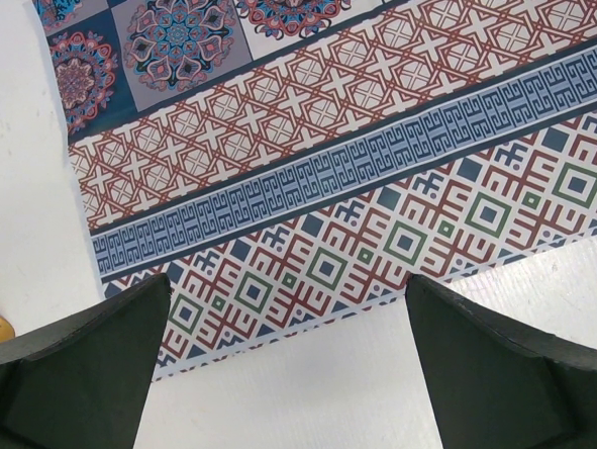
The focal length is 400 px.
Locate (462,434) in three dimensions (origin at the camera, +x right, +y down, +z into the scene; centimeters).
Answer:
(4.3, 5.5, 10.3)

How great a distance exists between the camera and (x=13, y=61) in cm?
39.9

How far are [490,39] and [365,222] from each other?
0.167 meters

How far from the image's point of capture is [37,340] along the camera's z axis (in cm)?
8.3

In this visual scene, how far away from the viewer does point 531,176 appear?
28.5cm

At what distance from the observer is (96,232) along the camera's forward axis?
13.87 inches

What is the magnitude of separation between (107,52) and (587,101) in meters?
0.404

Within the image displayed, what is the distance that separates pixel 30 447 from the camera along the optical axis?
0.228 feet

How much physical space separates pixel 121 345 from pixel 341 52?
292 mm

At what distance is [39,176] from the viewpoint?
37.4 cm

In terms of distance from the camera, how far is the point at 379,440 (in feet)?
0.926

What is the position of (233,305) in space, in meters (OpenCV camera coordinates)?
(-0.052, 0.065, 0.317)

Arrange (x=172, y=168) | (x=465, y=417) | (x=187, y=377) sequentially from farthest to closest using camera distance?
(x=172, y=168) → (x=187, y=377) → (x=465, y=417)

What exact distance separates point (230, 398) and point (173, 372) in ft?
0.176

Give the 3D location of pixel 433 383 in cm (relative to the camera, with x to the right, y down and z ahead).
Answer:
(4.3, 5.0, 12.4)

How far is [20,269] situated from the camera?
365 millimetres

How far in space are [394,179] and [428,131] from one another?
0.044 m

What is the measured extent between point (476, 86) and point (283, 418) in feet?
0.952

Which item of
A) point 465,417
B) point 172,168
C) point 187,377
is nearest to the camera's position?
point 465,417

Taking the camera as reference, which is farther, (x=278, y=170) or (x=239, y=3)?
(x=239, y=3)

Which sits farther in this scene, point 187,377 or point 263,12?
point 263,12

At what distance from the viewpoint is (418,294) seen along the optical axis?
0.446 feet
